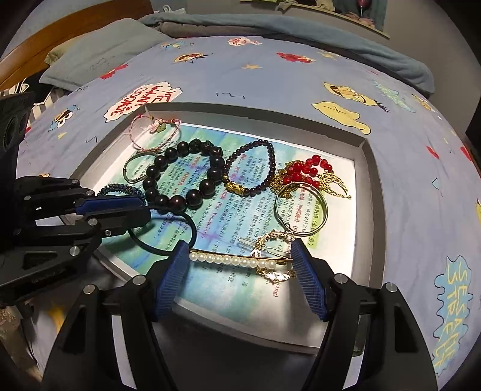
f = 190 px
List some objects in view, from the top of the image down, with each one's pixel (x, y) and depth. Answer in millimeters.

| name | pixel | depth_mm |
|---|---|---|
| red bead bracelet | [299, 171] | 168 |
| black bead bracelet | [178, 204] | 147 |
| silver bangle | [286, 226] | 141 |
| black hair tie | [149, 248] | 132 |
| gold hair claw | [274, 277] | 118 |
| printed paper sheet | [237, 299] | 111 |

